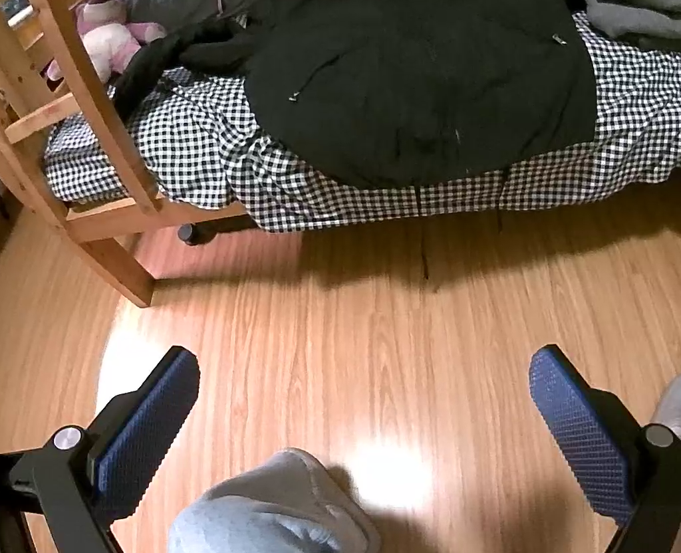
Judging by eye, the spot at pixel <447, 304> is 0.968 meters from the camera.
The estimated distance from the spot at pixel <380, 371> to the spot at pixel <124, 210> is 0.701 meters.
Going straight from the spot at pixel <348, 456> to the spot at pixel <472, 133> covers 0.695 meters.
The spot at pixel <124, 210> sits 0.856 meters from the camera.
Seen from the camera, the spot at pixel <174, 488> lies at a depth of 0.879 meters.
The distance between the lens and the spot at pixel <380, 371> is 0.930 meters.
The image puts the spot at pixel <388, 70> at a depth of 0.632 meters.
